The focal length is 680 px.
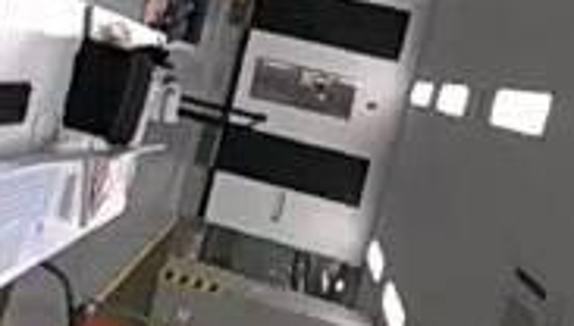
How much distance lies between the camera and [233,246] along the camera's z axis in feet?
33.094

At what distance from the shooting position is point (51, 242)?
5.001ft

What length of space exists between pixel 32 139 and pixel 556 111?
401.0 cm

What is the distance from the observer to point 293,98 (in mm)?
10103

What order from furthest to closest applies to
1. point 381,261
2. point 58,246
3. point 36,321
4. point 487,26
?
1. point 381,261
2. point 487,26
3. point 36,321
4. point 58,246

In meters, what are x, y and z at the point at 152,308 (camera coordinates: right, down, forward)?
(-1.621, 1.745, 8.104)

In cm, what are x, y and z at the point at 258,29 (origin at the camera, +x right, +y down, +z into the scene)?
(-43.0, -196.8, 999.3)

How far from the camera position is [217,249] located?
10057 millimetres

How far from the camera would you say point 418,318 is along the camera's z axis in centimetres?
656.2

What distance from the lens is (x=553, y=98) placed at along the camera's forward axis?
472.6 centimetres

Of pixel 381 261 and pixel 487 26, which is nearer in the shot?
pixel 487 26

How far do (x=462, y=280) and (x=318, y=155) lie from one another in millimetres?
4781

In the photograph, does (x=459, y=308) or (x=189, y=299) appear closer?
(x=459, y=308)

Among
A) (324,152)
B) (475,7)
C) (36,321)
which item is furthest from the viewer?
(324,152)

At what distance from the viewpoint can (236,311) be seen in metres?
8.083

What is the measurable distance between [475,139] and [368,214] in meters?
4.011

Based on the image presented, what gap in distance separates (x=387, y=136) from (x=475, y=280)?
4.904 meters

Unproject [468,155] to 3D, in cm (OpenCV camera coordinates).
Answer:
(156.4, -8.4, 640.8)

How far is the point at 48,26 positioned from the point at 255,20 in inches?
353.10

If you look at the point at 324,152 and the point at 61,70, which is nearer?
the point at 61,70

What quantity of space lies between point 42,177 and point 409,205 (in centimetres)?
725.9

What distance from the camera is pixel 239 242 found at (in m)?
10.113

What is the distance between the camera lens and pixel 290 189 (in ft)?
33.614
